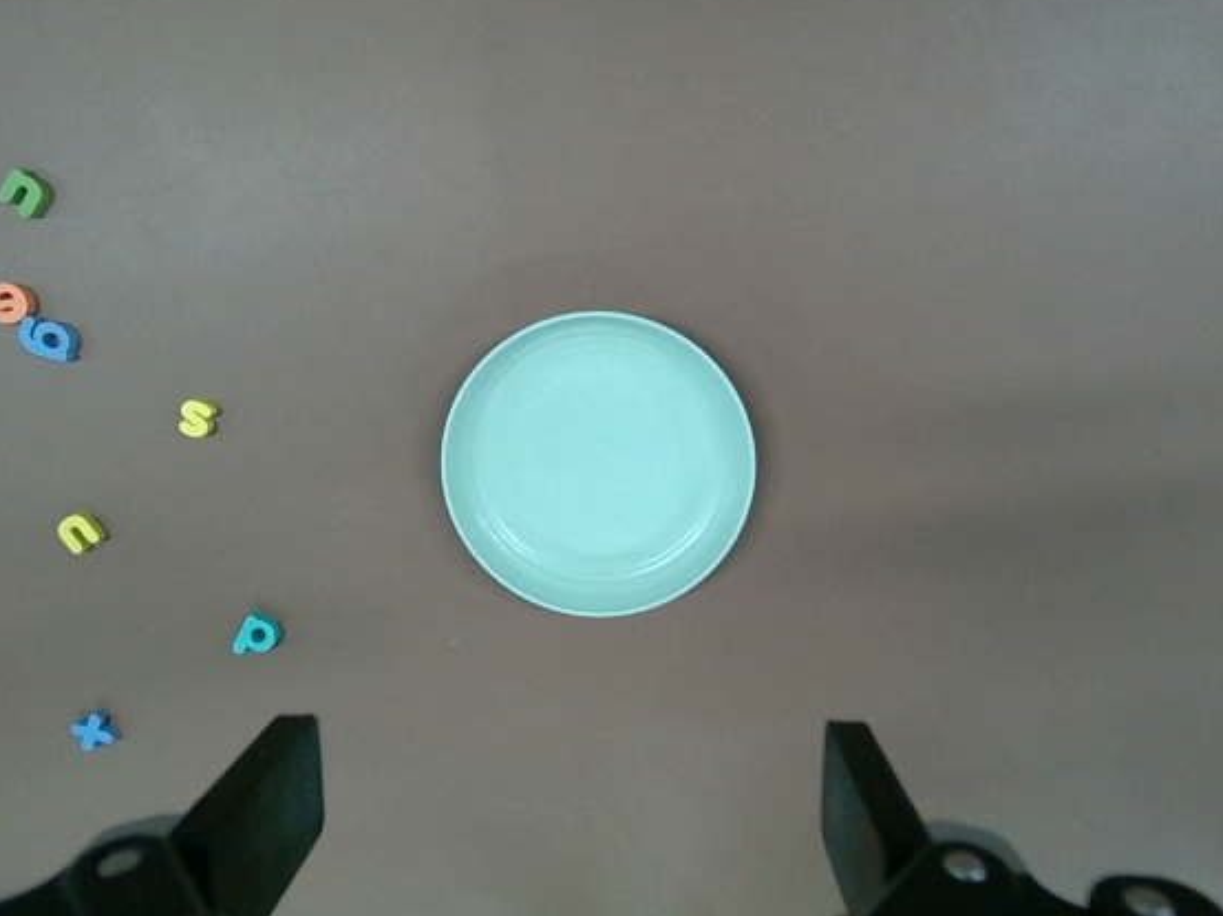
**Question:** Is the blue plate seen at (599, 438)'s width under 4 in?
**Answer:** No

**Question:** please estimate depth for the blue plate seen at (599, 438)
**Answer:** 0.555 m

